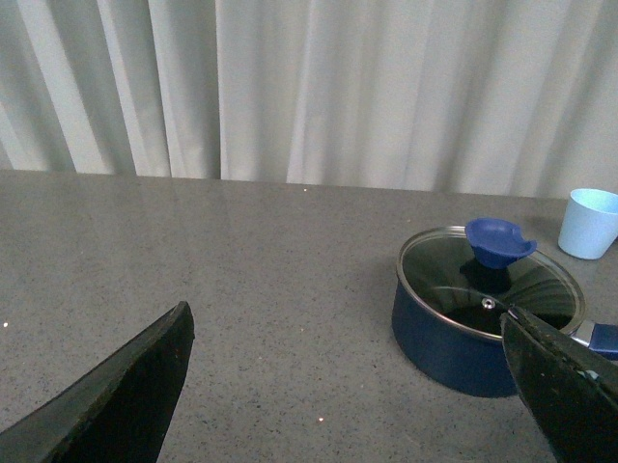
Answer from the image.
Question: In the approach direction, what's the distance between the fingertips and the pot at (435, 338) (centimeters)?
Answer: 17.1 cm

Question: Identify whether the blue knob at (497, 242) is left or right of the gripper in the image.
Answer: right

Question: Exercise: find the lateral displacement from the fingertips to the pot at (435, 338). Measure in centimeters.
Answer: right by 10.3 cm

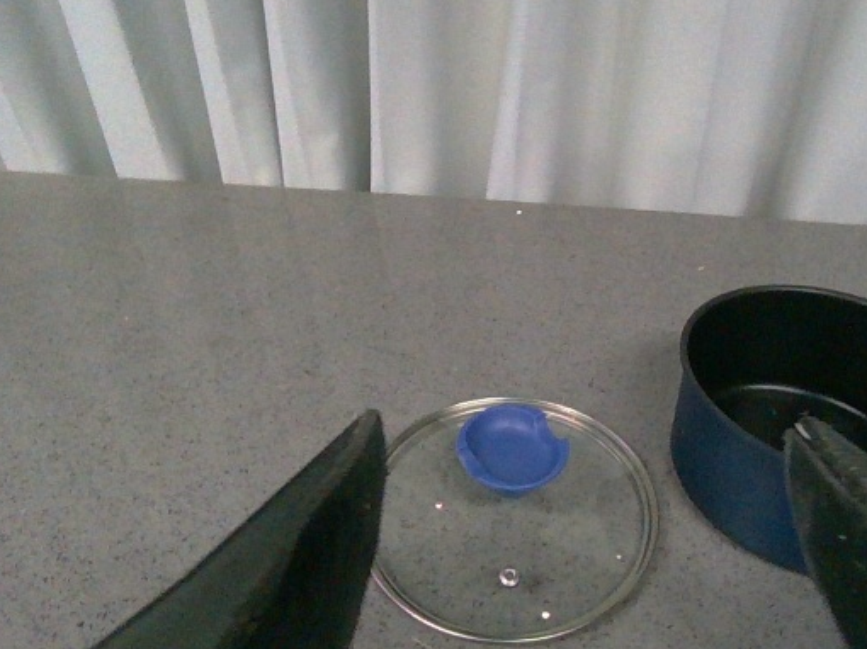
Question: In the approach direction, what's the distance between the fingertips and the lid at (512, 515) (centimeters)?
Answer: 19.3 cm

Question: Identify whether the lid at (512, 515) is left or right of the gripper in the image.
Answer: left

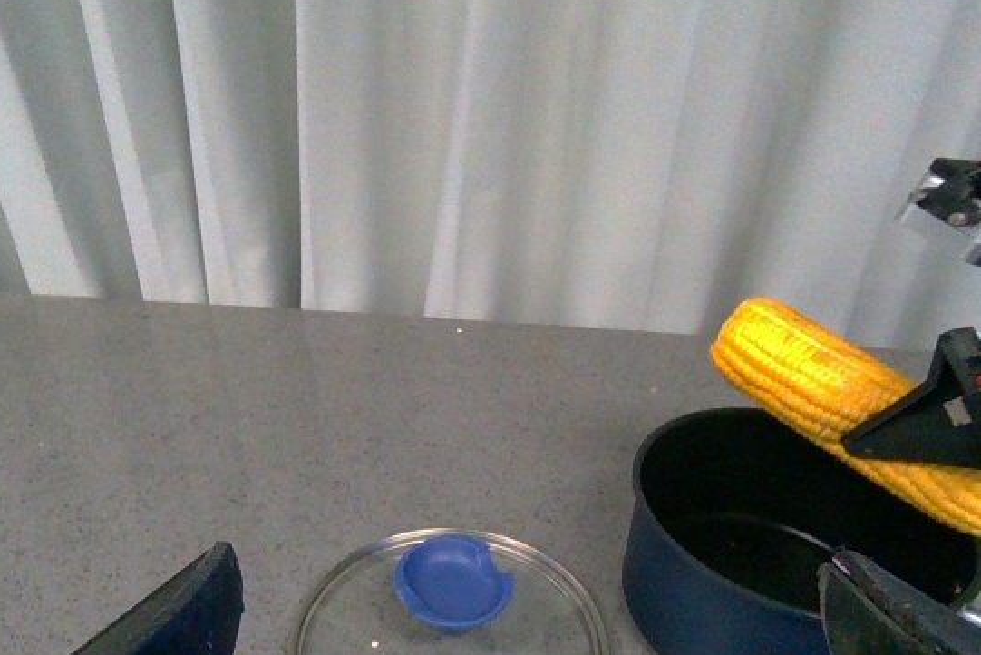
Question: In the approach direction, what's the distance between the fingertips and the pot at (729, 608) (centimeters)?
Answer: 16.3 cm

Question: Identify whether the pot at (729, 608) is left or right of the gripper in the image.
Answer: right

